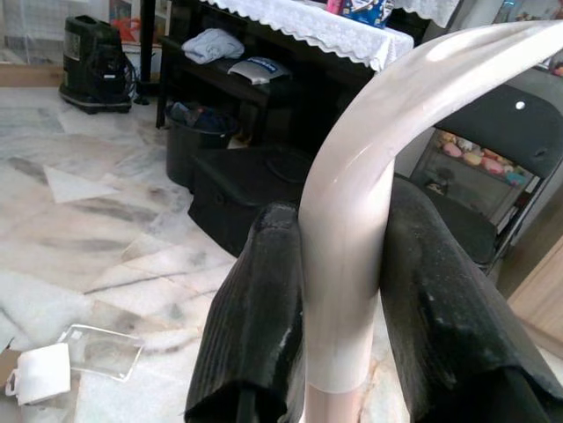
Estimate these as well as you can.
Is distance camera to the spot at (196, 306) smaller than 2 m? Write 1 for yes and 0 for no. 1
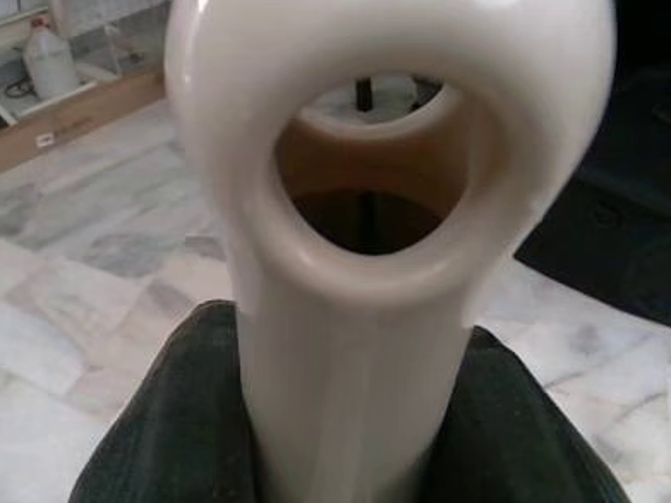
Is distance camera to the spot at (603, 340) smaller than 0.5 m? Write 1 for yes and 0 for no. 0
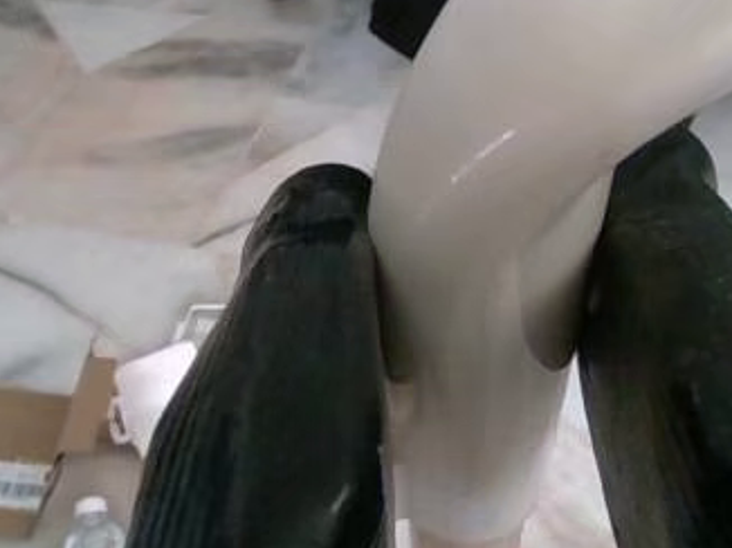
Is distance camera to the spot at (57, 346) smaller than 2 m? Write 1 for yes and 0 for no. 1
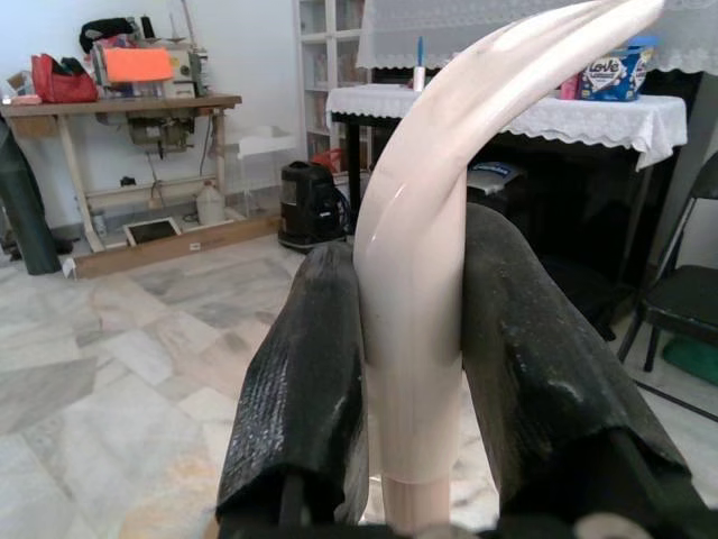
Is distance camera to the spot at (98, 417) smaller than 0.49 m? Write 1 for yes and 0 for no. 0
